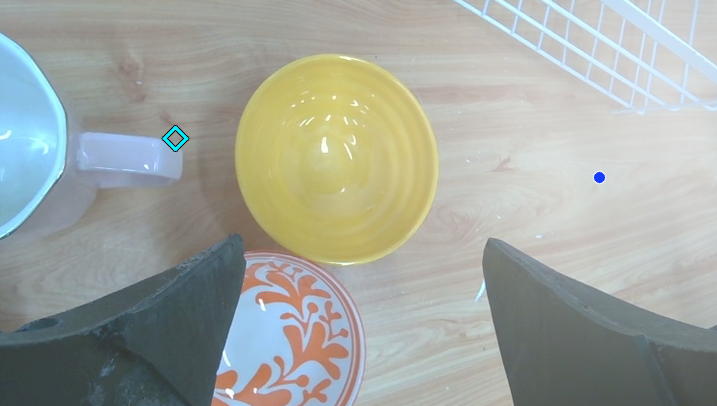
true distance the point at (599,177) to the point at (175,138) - 37.0 cm.
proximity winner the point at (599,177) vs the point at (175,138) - The point at (175,138).
